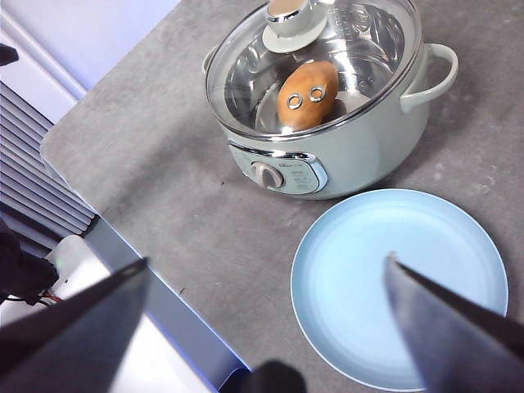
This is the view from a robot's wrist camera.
Is the orange-brown potato within 18 cm of the gripper fingertips along a straight line?
[A] No
[B] Yes
[A]
Which direction, right or left, takes the gripper farther from the light-blue plate @ <342, 313>?
[A] left
[B] right
[A]
Would the gripper fingertips undershoot the light-blue plate @ <342, 313> given a forward move of 9 cm?
[A] No
[B] Yes
[B]
